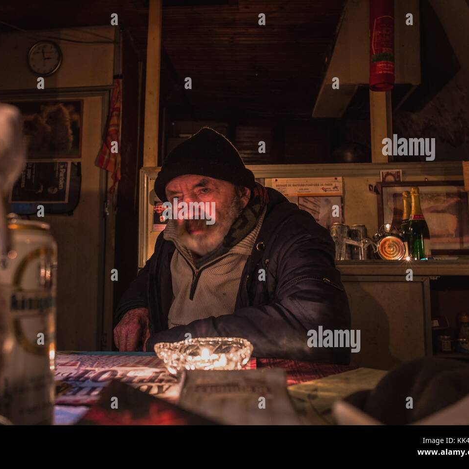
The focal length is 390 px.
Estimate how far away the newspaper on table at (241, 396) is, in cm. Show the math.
Opposite edges: (177, 398), (290, 398)
Physical span ≈ 13.6 cm
Span in the image = 290 − 177 = 113 px
Depth = focal length × physical span / span in the image = 390 × 13.6 / 113 = 46.9 cm
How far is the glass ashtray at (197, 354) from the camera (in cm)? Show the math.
Opposite edges: (156, 356), (253, 347)
Physical span ≈ 16.8 cm
Span in the image = √((253 − 156)² + (356 − 347)²) = 97 px
Depth = focal length × physical span / span in the image = 390 × 16.8 / 97 = 67.5 cm
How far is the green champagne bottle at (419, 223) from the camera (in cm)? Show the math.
Opposite edges: (417, 187), (418, 260)
Physical span ≈ 39.1 cm
Span in the image = √((418 − 417)² + (260 − 187)²) = 73 px
Depth = focal length × physical span / span in the image = 390 × 39.1 / 73 = 208.9 cm
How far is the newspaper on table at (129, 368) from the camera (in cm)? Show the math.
Opposite edges: (54, 382), (179, 382)
Physical span ≈ 21.4 cm
Span in the image = 179 − 54 = 125 px
Depth = focal length × physical span / span in the image = 390 × 21.4 / 125 = 66.8 cm
